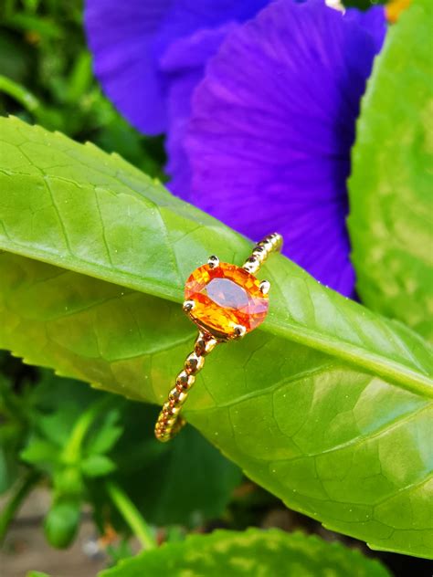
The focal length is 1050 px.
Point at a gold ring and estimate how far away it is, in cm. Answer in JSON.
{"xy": [217, 319], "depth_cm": 9.0}
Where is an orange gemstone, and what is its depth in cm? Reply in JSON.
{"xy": [226, 299], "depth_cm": 9.4}
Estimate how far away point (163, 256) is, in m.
0.088
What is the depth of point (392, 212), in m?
0.102
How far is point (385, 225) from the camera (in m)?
0.102
